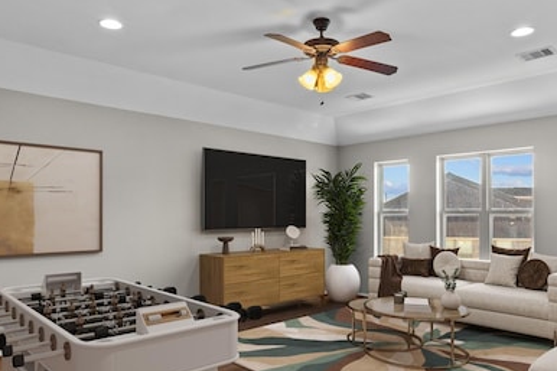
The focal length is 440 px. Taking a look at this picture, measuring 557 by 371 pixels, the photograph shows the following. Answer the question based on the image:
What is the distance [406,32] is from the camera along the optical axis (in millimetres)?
3744

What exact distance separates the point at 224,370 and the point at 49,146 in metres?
2.74

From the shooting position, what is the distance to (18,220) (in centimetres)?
409

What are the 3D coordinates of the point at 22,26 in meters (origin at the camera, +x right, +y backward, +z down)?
(-2.10, -3.72, -1.29)

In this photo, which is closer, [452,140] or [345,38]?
[345,38]

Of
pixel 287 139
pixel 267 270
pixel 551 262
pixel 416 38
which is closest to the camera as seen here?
pixel 416 38

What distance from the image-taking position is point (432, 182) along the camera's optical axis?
628cm

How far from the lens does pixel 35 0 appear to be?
10.8ft

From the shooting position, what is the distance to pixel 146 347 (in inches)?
58.0

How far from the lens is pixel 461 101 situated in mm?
5534

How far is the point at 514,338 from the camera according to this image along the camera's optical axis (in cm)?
444

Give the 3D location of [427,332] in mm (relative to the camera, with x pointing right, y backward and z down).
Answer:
(1633, -4616, 1616)

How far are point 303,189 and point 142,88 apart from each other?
9.37 feet

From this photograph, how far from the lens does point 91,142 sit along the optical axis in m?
4.65

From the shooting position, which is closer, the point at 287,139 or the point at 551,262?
the point at 551,262

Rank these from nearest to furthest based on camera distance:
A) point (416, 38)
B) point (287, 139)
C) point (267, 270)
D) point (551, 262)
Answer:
point (416, 38) < point (551, 262) < point (267, 270) < point (287, 139)

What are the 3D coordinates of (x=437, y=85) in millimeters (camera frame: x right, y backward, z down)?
(1898, -5271, -1164)

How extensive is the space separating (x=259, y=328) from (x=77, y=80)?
10.7ft

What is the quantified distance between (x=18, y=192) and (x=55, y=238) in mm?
551

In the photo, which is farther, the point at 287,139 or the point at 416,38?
the point at 287,139

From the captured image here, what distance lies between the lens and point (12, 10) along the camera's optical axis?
3.44 metres

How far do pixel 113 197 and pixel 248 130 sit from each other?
213cm

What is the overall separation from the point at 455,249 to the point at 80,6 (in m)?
4.98
